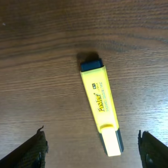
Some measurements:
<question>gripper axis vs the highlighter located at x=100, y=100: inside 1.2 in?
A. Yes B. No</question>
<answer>A.</answer>
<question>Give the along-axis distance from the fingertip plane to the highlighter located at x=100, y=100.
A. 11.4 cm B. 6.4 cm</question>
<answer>B.</answer>
